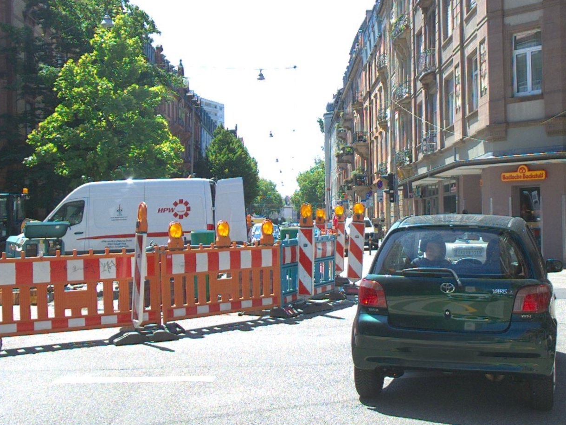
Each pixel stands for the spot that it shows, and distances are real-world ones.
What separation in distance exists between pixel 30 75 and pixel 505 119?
2360 centimetres

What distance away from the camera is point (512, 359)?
211 inches

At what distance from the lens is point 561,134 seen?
22.9 metres

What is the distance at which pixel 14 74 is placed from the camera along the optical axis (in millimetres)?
36674

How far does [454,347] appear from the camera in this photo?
18.4 feet

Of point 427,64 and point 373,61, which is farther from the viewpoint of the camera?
point 373,61

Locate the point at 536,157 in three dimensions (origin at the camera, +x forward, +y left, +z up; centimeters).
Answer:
(2223, -763, 157)

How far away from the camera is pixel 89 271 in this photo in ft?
31.9

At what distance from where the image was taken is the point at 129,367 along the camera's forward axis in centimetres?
761

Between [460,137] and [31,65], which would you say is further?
[31,65]

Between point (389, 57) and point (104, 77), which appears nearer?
point (104, 77)

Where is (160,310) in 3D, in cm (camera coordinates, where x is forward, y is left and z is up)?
(1012, 163, -125)

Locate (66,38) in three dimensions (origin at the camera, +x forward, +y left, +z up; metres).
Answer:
(35.64, 10.19, 7.78)

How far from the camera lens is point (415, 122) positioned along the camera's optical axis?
39726mm

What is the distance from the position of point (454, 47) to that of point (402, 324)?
25506 millimetres

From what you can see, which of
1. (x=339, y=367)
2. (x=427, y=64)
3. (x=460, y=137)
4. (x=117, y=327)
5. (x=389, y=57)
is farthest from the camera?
(x=389, y=57)

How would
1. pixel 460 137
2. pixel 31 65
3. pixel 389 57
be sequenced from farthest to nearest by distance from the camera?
1. pixel 389 57
2. pixel 31 65
3. pixel 460 137

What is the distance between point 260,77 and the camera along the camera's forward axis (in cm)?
4013

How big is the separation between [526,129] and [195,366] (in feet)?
61.6

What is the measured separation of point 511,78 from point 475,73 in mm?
3816

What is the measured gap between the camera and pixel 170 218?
2075 centimetres

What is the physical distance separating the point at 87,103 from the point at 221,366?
2752cm

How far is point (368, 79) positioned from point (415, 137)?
936 inches
